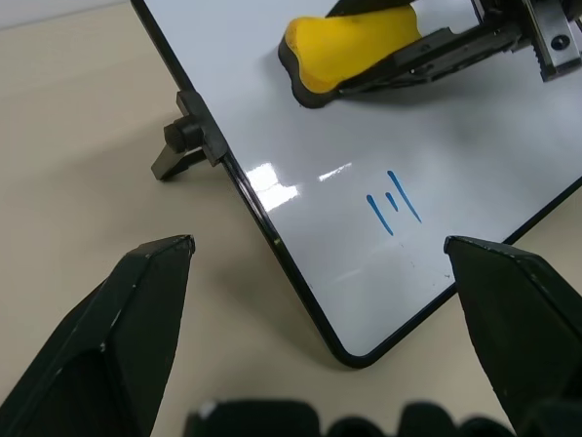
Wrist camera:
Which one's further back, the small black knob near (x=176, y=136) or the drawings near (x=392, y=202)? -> drawings
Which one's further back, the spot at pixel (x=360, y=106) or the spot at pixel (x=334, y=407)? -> spot at pixel (x=360, y=106)
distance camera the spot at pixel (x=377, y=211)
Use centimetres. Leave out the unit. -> 18.1
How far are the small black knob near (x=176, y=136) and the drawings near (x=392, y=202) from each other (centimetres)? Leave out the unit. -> 10.3
